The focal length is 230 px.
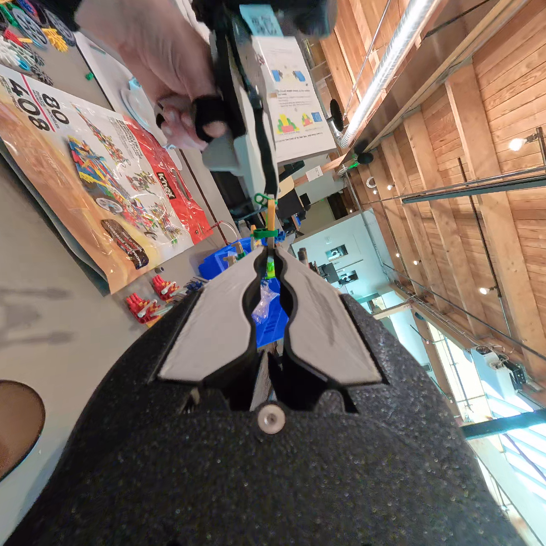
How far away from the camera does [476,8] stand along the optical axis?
1.736 metres

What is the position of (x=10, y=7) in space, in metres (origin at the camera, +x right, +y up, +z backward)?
(-0.320, 0.323, -0.279)

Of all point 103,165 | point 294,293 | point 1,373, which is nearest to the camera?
point 294,293

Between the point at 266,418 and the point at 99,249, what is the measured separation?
0.273 metres

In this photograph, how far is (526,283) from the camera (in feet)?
10.558

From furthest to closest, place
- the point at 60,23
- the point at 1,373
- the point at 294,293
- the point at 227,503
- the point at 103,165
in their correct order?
1. the point at 60,23
2. the point at 103,165
3. the point at 1,373
4. the point at 294,293
5. the point at 227,503

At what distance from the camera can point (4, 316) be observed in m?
0.170

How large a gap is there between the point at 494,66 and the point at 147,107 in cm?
384.9

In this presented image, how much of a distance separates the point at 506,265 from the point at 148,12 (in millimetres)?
4535

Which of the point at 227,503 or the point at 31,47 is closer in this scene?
the point at 227,503

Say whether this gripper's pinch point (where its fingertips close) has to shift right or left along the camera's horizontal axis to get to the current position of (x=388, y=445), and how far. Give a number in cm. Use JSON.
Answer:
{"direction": "right", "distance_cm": 2.3}

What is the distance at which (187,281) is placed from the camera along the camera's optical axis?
40.5 cm

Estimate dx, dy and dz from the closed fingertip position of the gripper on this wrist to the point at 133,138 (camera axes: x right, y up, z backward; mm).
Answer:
(-249, 225, -255)

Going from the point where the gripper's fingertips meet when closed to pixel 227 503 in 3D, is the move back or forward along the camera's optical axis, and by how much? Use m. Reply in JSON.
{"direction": "back", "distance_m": 0.112}

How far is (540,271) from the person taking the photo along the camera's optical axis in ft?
9.817

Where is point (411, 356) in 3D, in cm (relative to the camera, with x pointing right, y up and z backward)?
(4.2, -2.6, -7.0)

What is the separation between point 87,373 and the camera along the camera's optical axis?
20.5 cm

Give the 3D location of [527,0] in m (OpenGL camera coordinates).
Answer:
(2.024, 2.167, -1.825)

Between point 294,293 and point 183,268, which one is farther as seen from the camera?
point 183,268

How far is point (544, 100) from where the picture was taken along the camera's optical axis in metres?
2.198

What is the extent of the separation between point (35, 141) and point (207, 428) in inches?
13.20

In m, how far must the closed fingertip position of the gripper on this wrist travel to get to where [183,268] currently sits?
0.301

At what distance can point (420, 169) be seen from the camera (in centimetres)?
415.1

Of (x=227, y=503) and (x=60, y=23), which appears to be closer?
(x=227, y=503)

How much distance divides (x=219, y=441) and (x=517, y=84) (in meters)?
3.969

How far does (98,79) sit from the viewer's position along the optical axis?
1.268 ft
